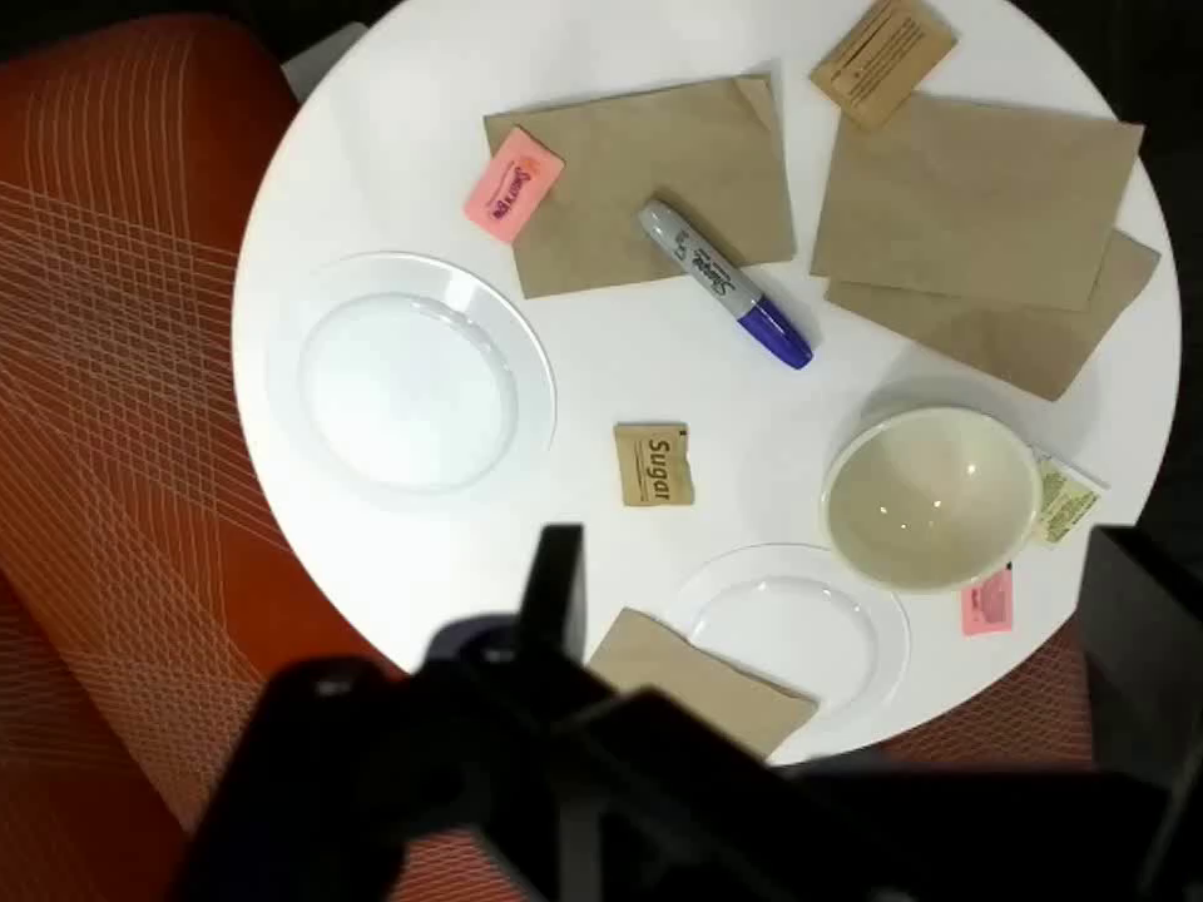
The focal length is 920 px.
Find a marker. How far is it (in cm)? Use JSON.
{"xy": [727, 281], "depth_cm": 54.2}
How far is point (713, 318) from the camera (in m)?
0.567
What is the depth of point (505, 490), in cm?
63.3
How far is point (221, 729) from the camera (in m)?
1.142
